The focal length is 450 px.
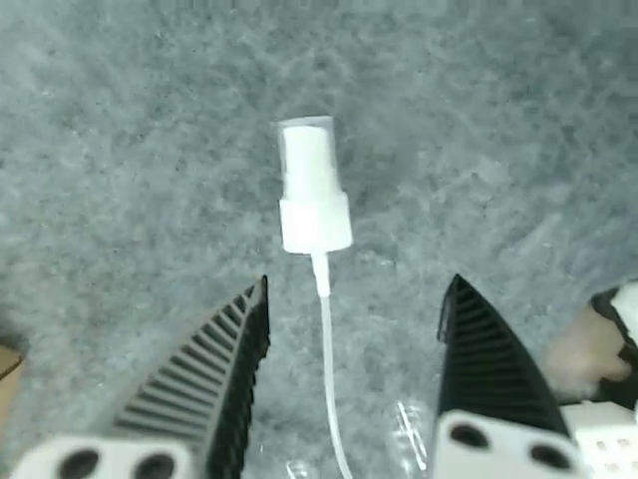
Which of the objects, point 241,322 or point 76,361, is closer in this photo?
point 241,322

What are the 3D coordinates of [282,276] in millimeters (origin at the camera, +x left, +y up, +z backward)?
(13, -12, -162)

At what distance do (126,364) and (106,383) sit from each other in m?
0.01

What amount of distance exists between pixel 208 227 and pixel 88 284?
0.170 ft

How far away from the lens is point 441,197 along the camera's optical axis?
0.497 ft

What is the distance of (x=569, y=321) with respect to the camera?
161 mm

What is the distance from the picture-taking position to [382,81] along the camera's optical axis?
14.3 centimetres

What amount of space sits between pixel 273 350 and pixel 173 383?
0.08 meters

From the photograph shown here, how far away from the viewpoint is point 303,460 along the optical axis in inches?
7.22

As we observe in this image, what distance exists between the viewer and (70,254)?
16.4cm

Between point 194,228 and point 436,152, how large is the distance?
0.284ft

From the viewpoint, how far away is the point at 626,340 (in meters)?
0.16

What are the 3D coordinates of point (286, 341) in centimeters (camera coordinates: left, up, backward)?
(1.2, -3.7, -16.9)

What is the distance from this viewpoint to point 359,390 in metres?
0.17

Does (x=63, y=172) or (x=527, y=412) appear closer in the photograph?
(x=527, y=412)

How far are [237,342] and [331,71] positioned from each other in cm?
9.0

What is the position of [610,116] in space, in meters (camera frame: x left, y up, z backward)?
(-0.092, 0.040, -0.142)

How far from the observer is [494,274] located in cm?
15.7

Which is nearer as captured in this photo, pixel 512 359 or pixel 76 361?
pixel 512 359

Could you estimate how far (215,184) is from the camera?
15.4 centimetres

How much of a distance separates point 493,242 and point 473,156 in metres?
0.03
